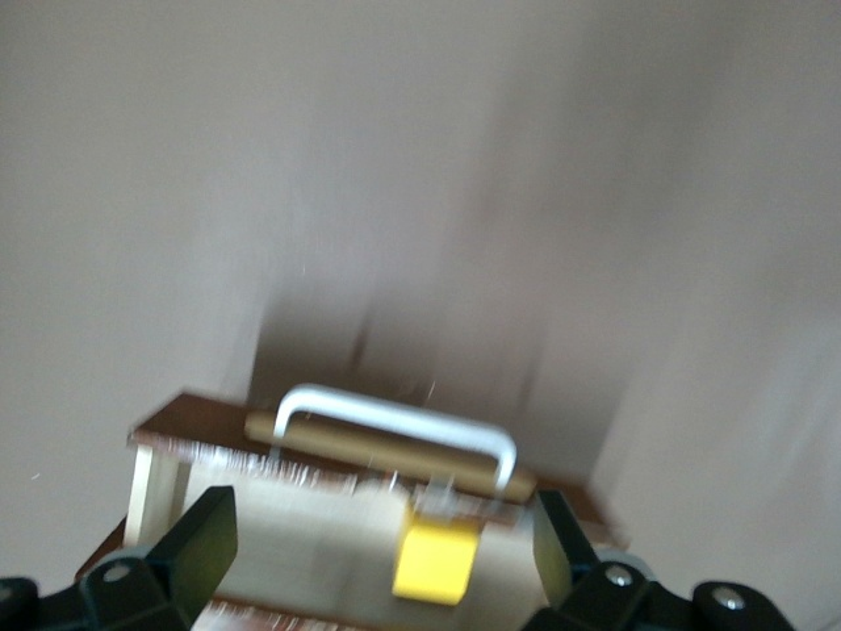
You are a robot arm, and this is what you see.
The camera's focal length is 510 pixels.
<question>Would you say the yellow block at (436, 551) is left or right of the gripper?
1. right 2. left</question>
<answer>1</answer>
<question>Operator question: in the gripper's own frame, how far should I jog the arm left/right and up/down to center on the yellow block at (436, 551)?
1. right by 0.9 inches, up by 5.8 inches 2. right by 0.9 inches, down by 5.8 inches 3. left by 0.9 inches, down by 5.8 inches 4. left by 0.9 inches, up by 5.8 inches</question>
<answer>2</answer>
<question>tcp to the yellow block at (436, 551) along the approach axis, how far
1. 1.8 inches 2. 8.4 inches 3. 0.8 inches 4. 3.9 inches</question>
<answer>2</answer>
